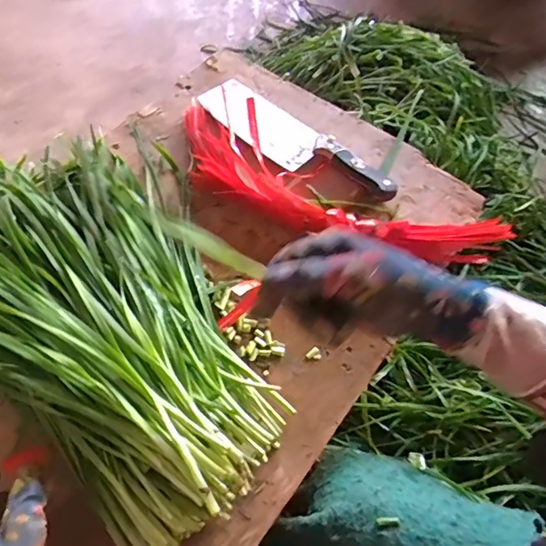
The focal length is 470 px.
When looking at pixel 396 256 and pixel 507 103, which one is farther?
pixel 507 103

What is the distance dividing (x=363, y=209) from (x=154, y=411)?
0.345 m

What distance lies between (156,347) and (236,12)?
1.321 meters

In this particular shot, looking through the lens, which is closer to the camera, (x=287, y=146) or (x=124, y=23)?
(x=287, y=146)

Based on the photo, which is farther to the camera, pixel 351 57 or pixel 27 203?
pixel 351 57

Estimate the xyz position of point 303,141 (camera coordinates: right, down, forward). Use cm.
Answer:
(3.6, -16.3, 58.2)

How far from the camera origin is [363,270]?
0.296 meters

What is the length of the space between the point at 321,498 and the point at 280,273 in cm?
23.2

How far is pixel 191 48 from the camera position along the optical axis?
129.2 centimetres

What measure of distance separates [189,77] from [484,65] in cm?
101.5

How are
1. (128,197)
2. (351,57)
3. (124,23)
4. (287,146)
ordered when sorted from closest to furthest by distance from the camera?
(128,197) < (287,146) < (351,57) < (124,23)

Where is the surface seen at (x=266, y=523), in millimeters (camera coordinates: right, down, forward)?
(-6, 210, 393)

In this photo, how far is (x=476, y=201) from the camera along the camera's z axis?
587mm

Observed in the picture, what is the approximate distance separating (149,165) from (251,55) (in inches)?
35.75

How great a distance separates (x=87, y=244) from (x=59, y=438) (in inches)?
6.96

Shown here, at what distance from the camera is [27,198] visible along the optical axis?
468 millimetres

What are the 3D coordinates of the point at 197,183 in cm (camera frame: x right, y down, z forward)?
(-8.9, -10.4, 53.7)

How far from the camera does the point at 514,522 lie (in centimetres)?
42.6

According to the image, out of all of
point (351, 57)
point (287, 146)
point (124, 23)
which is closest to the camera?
point (287, 146)

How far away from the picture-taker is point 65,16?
50.68 inches

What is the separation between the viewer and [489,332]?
31.9 cm

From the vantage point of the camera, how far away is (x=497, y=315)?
1.045 feet

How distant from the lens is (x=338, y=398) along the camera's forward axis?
0.454 metres
